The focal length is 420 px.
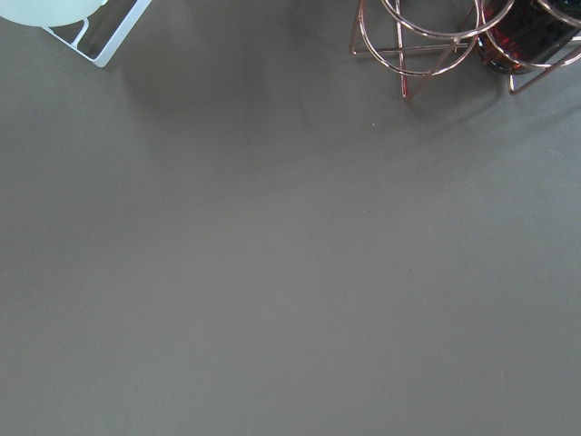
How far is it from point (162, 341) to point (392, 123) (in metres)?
0.271

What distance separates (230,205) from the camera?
1.187ft

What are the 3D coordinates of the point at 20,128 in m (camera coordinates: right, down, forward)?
(-0.238, -0.081, 0.370)

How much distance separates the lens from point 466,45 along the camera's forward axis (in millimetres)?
356

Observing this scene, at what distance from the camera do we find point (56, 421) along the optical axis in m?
0.360

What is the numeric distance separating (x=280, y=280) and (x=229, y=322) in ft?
0.185

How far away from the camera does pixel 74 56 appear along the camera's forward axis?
14.60 inches

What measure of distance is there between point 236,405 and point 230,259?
4.84 inches

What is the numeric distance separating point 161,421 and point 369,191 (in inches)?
10.37

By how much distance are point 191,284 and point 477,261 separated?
0.794ft

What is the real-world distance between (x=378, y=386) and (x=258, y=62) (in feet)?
0.963

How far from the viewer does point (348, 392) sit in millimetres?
352

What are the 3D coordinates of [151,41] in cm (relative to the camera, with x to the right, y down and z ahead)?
(-12.2, -15.7, 37.0)

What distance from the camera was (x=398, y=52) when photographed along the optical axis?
1.184 feet

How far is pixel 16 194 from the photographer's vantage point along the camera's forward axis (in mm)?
368

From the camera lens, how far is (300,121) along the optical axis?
36.2 cm

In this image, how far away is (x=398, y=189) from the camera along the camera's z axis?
0.357 m

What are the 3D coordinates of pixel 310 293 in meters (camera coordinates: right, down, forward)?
(0.016, 0.062, 0.356)
